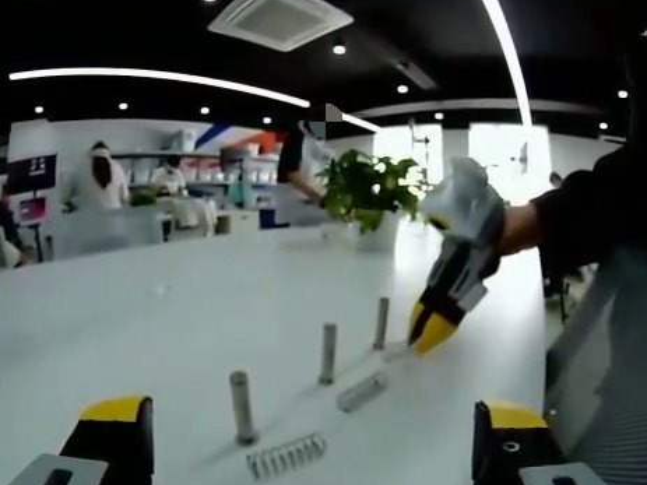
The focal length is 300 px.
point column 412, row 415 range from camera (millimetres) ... 201
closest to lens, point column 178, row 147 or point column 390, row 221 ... point column 390, row 221
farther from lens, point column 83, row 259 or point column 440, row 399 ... point column 83, row 259
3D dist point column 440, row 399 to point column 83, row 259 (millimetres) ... 1054
